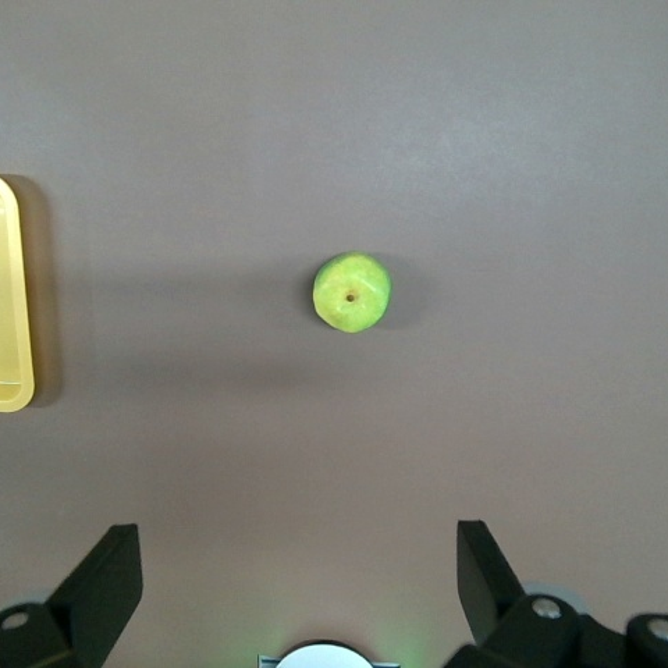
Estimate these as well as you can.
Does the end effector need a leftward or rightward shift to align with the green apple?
Right
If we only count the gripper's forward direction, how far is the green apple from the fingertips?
Around 361 mm
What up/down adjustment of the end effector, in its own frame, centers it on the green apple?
Up by 64 mm
